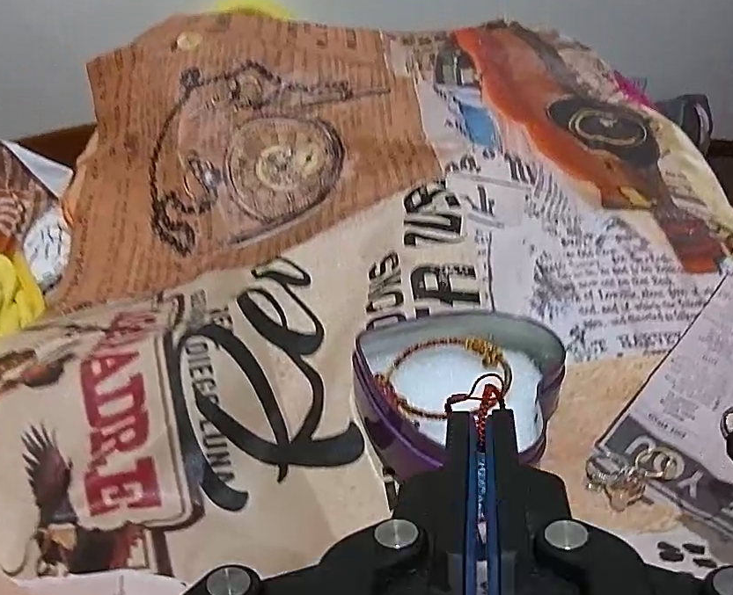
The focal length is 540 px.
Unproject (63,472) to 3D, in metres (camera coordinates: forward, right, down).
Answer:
(0.236, -0.160, 0.087)

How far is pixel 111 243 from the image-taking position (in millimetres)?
526

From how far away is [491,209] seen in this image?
0.428 metres

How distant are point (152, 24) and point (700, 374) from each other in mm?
1441

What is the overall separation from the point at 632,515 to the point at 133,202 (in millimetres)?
536

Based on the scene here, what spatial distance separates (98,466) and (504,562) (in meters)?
0.230

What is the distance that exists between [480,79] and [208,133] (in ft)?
1.309

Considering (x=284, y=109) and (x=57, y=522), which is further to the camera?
(x=284, y=109)

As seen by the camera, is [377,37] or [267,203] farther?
[377,37]

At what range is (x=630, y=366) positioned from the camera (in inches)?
10.81

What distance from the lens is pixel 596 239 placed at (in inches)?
14.06

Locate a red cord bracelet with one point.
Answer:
(487,402)

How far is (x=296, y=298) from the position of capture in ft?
1.133

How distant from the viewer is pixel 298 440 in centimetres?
26.5

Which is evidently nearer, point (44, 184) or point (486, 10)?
point (44, 184)

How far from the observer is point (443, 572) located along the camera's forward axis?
0.075m

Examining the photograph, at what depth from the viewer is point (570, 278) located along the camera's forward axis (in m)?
0.330

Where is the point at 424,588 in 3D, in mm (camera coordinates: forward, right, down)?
(73, 7, 44)
